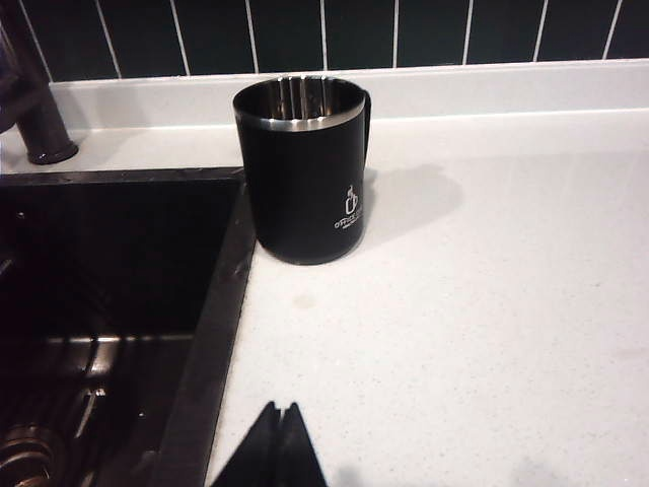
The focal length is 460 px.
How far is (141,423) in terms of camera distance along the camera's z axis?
0.46m

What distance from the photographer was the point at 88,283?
19.56 inches

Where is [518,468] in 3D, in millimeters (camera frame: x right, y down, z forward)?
(85, 103, 210)

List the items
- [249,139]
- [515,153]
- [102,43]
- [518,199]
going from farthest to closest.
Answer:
[102,43] → [515,153] → [518,199] → [249,139]

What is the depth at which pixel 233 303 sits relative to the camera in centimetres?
29.6

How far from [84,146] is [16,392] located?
272 millimetres

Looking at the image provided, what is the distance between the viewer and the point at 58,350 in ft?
1.74

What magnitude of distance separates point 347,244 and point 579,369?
15.9cm

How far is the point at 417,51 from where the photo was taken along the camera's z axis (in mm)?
503

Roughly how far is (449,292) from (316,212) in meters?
0.10

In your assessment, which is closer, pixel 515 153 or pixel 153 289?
pixel 515 153

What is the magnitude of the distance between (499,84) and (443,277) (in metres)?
0.30

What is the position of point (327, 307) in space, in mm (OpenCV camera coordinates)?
(-2, 42, 296)

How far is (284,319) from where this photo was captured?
0.951 ft

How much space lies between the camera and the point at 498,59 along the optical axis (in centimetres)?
50.9

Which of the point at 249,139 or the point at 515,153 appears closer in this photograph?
the point at 249,139

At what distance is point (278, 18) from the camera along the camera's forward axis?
48.2 centimetres
